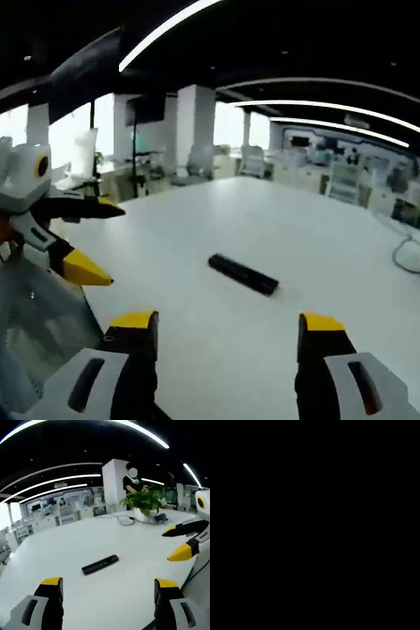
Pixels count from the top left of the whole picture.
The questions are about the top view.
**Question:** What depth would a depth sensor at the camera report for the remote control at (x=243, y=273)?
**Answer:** 1.1 ft

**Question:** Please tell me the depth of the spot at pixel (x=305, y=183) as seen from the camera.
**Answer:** 7.5 ft

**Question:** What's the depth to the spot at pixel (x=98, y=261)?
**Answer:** 1.2 ft

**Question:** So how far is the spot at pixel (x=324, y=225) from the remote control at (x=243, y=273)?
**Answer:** 1.4 ft

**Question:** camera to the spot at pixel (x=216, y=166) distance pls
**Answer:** 9.8 ft

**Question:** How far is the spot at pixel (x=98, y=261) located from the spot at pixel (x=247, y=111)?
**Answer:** 16.6 ft

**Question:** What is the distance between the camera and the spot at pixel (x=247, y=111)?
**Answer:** 14.5 ft

